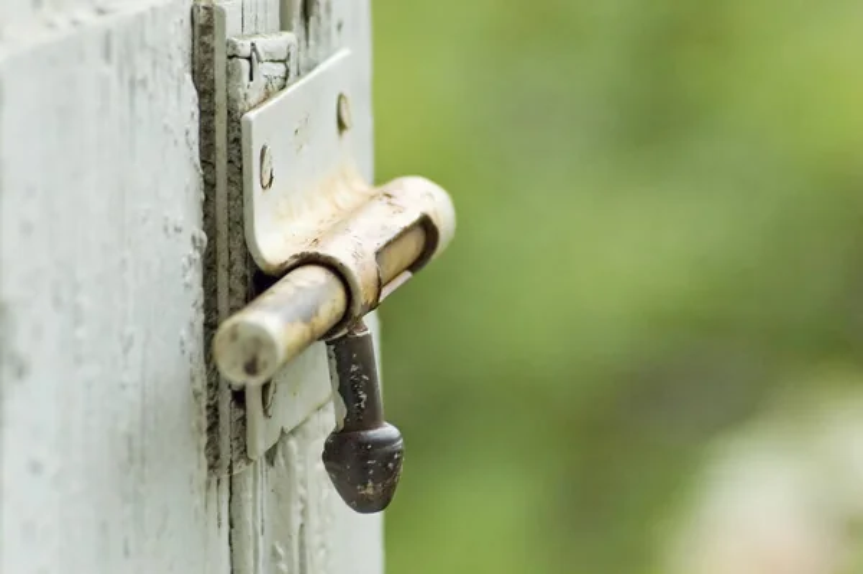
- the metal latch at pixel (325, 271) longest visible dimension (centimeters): 7.9
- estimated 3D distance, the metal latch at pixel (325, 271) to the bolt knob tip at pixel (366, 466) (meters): 0.037
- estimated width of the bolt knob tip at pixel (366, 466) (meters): 0.014
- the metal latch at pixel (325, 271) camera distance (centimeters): 33.4
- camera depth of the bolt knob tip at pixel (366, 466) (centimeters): 34.6
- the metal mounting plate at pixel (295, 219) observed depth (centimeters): 35.6
